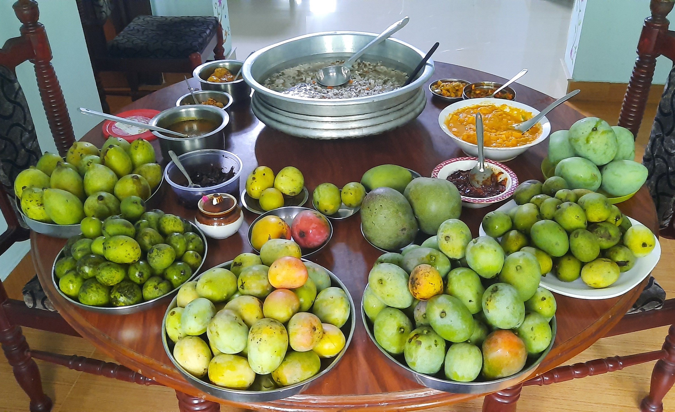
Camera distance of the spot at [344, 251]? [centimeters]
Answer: I'd estimate 158.0 centimeters.
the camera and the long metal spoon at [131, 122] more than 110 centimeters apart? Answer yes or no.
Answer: yes
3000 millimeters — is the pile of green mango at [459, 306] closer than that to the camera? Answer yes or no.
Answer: yes
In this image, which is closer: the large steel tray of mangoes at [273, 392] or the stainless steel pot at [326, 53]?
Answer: It looks like the large steel tray of mangoes is nearer.
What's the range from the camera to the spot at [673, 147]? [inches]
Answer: Roughly 80.4 inches.
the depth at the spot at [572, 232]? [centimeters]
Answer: Approximately 142.2 centimeters.
